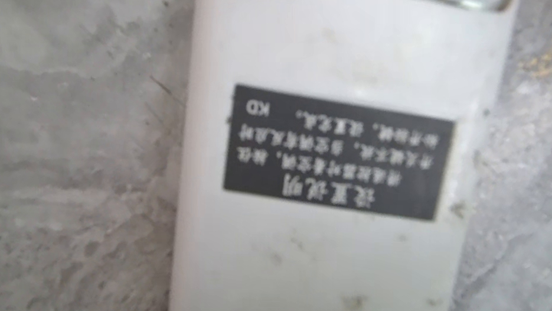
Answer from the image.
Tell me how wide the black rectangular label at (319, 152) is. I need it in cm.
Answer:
1.7 cm
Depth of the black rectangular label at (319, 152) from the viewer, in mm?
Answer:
67 mm
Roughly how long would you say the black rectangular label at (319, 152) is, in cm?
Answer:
3.7 cm
